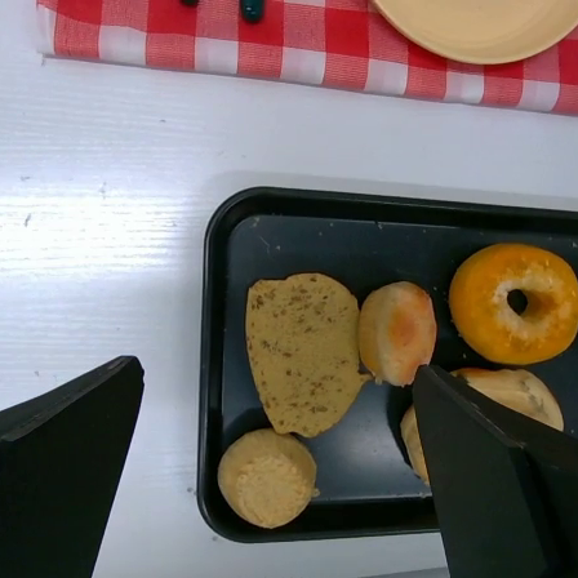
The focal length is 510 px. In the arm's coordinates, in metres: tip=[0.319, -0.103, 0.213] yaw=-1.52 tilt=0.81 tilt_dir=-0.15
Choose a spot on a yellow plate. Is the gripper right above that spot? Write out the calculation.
Yellow plate: at (468, 31)
Going straight down, the gripper lands at: (227, 311)
Gap right in the picture ~ 0.160 m
Gap up in the picture ~ 0.189 m
Picture right, in the arm's axes = (cos(yaw), sin(yaw)) = (cos(-1.52), sin(-1.52)) = (0.051, -0.999)
Picture up, in the arm's axes = (-sin(yaw), cos(yaw)) = (0.999, 0.051)
Move = gap right * picture right + gap up * picture up = 0.160 * (0.051, -0.999) + 0.189 * (0.999, 0.051) = (0.197, -0.150) m
New position = tip + move = (0.319, -0.103) + (0.197, -0.150) = (0.516, -0.253) m
Distance to move = sqrt(0.197**2 + (-0.150)**2) = 0.248 m
Lined up (within 0.02 m)? 0.248 >= 0.02, so no
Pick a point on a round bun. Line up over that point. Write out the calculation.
Round bun: at (396, 321)
Going straight down, the gripper lands at: (227, 311)
Gap right in the picture ~ 0.101 m
Gap up in the picture ~ -0.003 m
Picture right, in the arm's axes = (cos(yaw), sin(yaw)) = (cos(-1.52), sin(-1.52)) = (0.051, -0.999)
Picture up, in the arm's axes = (-sin(yaw), cos(yaw)) = (0.999, 0.051)
Move = gap right * picture right + gap up * picture up = 0.101 * (0.051, -0.999) + (-0.003) * (0.999, 0.051) = (0.002, -0.101) m
New position = tip + move = (0.319, -0.103) + (0.002, -0.101) = (0.321, -0.204) m
Distance to move = sqrt(0.002**2 + (-0.101)**2) = 0.101 m
Lined up to begin with (within 0.02 m)? 0.101 >= 0.02, so no
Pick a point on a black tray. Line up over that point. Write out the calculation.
Black tray: at (370, 241)
Going straight down, the gripper lands at: (227, 311)
Gap right in the picture ~ 0.101 m
Gap up in the picture ~ 0.048 m
Picture right, in the arm's axes = (cos(yaw), sin(yaw)) = (cos(-1.52), sin(-1.52)) = (0.051, -0.999)
Picture up, in the arm's axes = (-sin(yaw), cos(yaw)) = (0.999, 0.051)
Move = gap right * picture right + gap up * picture up = 0.101 * (0.051, -0.999) + 0.048 * (0.999, 0.051) = (0.053, -0.098) m
New position = tip + move = (0.319, -0.103) + (0.053, -0.098) = (0.372, -0.201) m
Distance to move = sqrt(0.053**2 + (-0.098)**2) = 0.111 m
Lined up to begin with (within 0.02 m)? 0.111 >= 0.02, so no
